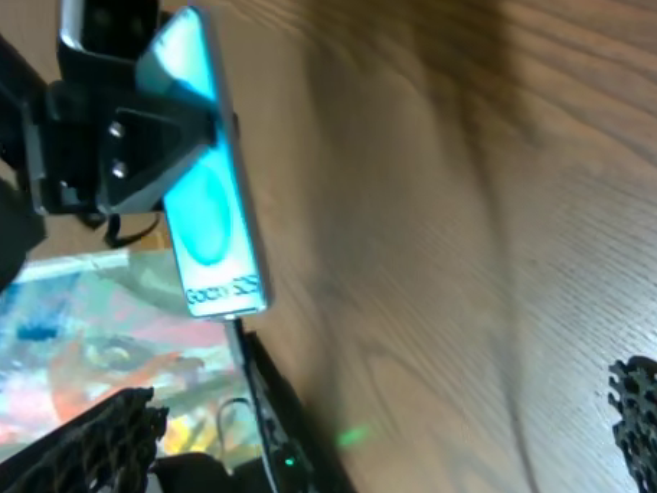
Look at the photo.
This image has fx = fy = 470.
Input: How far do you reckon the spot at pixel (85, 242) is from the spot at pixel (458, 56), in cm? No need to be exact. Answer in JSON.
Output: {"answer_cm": 81}
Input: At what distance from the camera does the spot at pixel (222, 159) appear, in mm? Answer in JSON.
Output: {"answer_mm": 216}
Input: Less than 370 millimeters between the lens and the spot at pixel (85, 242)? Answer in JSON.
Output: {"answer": false}
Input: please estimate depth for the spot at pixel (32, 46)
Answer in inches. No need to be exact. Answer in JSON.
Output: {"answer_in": 27}
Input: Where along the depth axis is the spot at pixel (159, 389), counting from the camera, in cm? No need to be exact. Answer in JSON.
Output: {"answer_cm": 114}
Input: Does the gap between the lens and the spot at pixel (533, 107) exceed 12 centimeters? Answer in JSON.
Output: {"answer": true}
